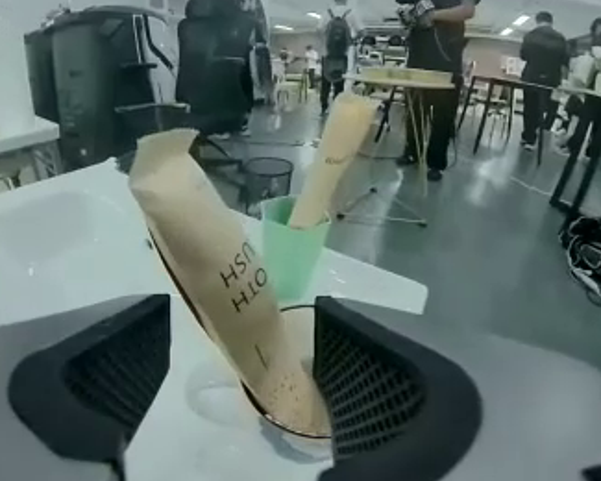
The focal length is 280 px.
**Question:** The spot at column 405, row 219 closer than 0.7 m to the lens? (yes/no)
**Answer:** no

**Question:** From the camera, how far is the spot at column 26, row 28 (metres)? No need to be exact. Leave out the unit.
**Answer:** 1.03

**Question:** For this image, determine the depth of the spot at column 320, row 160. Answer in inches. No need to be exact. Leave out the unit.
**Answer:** 8

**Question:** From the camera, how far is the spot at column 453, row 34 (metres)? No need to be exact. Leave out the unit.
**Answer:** 1.38

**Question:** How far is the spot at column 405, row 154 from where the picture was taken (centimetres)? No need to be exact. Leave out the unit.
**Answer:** 219

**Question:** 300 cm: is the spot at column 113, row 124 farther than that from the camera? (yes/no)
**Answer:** no

